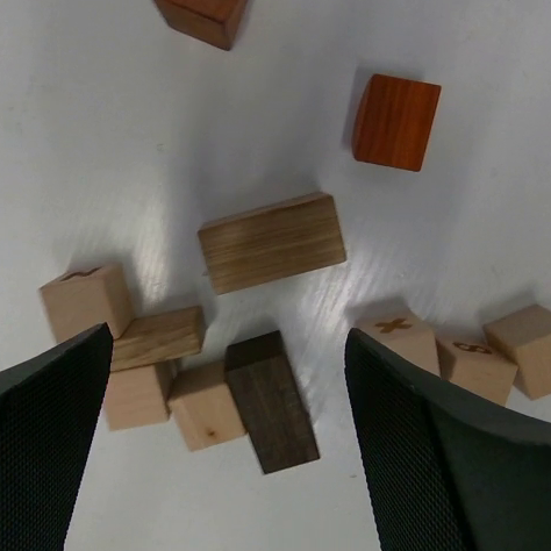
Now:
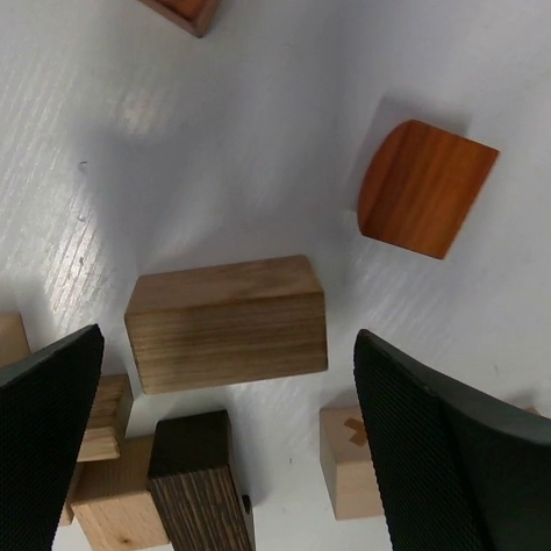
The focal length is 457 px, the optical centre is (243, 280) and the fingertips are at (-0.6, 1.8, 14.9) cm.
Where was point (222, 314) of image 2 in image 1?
[265, 222]
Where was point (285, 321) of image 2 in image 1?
[309, 222]
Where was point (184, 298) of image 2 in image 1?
[238, 218]
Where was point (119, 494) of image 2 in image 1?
[204, 388]
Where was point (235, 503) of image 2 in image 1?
[293, 388]
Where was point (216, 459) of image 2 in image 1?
[275, 351]
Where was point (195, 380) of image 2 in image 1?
[254, 277]
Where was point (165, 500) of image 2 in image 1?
[240, 390]
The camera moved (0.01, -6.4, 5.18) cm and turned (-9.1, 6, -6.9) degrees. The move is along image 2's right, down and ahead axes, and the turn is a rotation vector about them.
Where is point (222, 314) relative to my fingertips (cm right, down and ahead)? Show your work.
Same point in image 1: (265, 222)
Lens distortion: small
With the camera's turn undone = (265, 222) rotated by (9.1, -6, 6.9) degrees = (229, 147)
Shift in y = 147 - 314 = -167 px
Pixels from centre = 147 - 280 = -133 px
Depth = (focal length · move down - pixels from centre · move ahead) / shift = (457 · (-6.4) - (-133) · 5.18) / (-167) = (-2924.8 - (-688.94)) / (-167) = -2235.86 / (-167) = 13.4 cm
Right of the camera = (x - centre x) · depth / focal length = (222 - 243) · 13.4 / 457 = -0.6 cm
Down from the camera = (y - centre y) · depth / focal length = (314 - 280) · 13.4 / 457 = 1.0 cm
From the fingertips = (right, down, depth) - fingertips = (-0.6, 1.0, 13.4) - (-0.6, 1.8, 14.9) = (0.0, -0.8, -1.5) cm
Would the fingertips close on that exact spot? maybe
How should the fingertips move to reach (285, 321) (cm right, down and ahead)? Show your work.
Same point in image 1: (309, 222)
Lens distortion: small
With the camera's turn undone = (309, 222) rotated by (9.1, -6, 6.9) degrees = (273, 153)
Shift in y = 153 - 321 = -168 px
Pixels from centre = 153 - 280 = -127 px
Depth = (focal length · move down - pixels from centre · move ahead) / shift = (457 · (-6.4) - (-127) · 5.18) / (-168) = (-2924.8 - (-657.86)) / (-168) = -2266.94 / (-168) = 13.5 cm
Right of the camera = (x - centre x) · depth / focal length = (285 - 243) · 13.5 / 457 = 1.2 cm
Down from the camera = (y - centre y) · depth / focal length = (321 - 280) · 13.5 / 457 = 1.2 cm
From the fingertips = (right, down, depth) - fingertips = (1.2, 1.2, 13.5) - (-0.6, 1.8, 14.9) = (1.8, -0.6, -1.4) cm
Would the fingertips close on that exact spot? maybe
